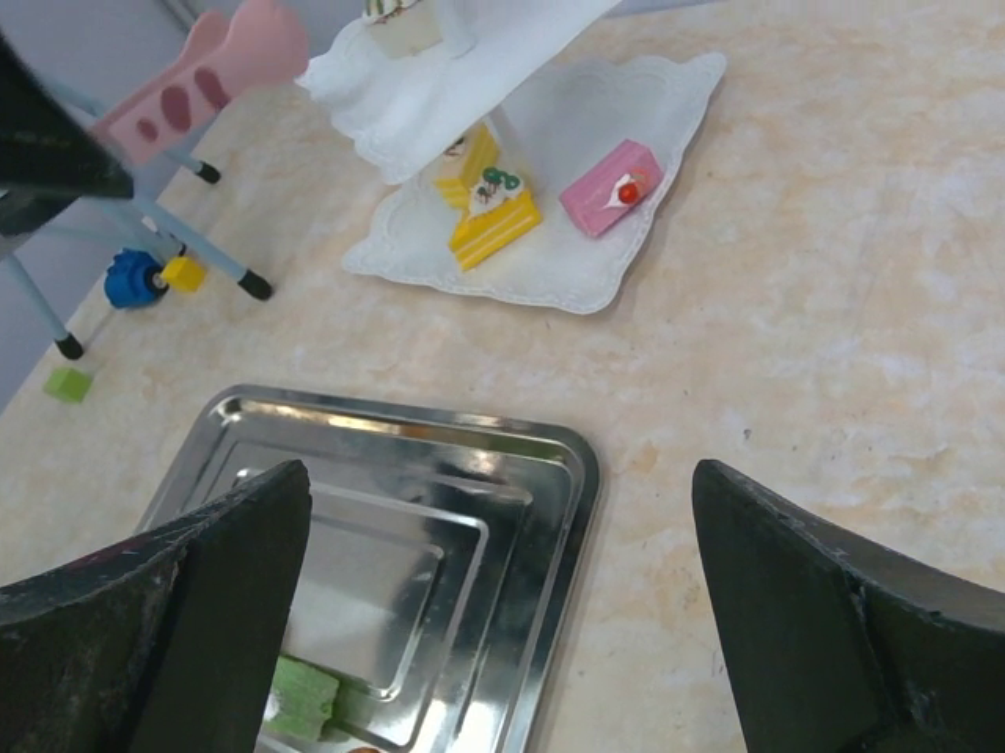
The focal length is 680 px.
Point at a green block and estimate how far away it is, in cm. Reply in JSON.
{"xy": [66, 385], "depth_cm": 64.7}
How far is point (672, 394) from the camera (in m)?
0.40
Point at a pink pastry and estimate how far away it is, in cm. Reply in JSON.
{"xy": [617, 184], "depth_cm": 45.8}
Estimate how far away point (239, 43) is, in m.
0.35
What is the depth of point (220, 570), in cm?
10.1
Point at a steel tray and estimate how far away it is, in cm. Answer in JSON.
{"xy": [456, 493], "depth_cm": 42.4}
